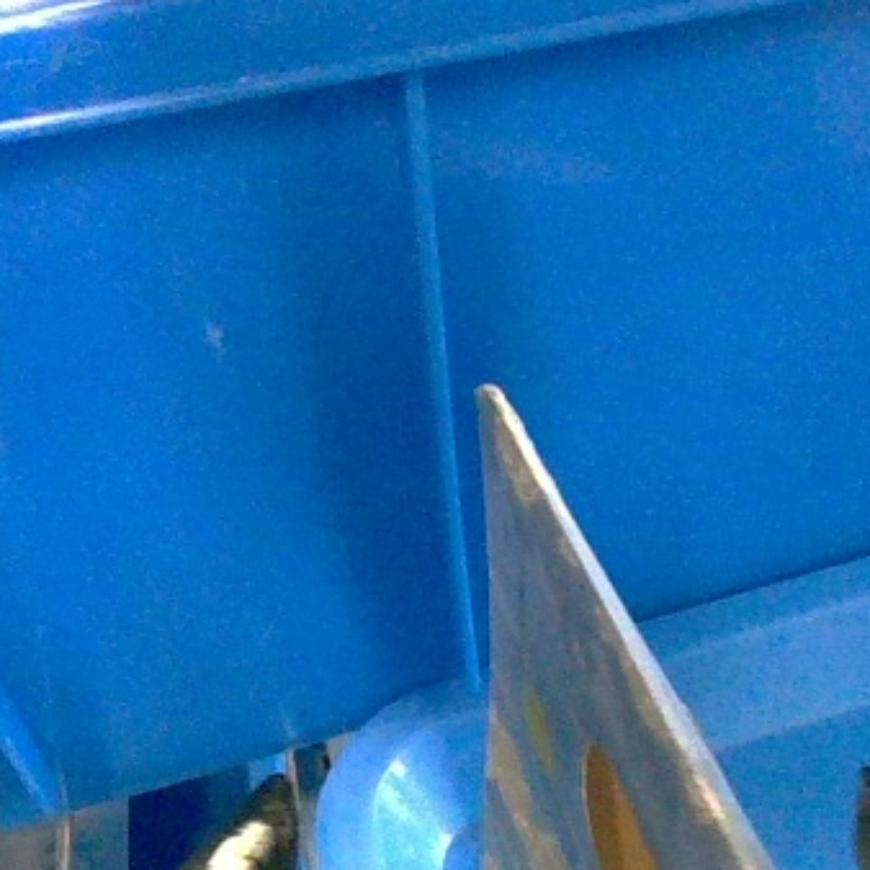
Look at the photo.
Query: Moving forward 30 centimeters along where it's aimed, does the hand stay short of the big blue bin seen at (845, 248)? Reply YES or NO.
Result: NO
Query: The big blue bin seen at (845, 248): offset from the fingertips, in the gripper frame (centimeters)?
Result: 6.1 right, 2.2 up, 13.4 forward
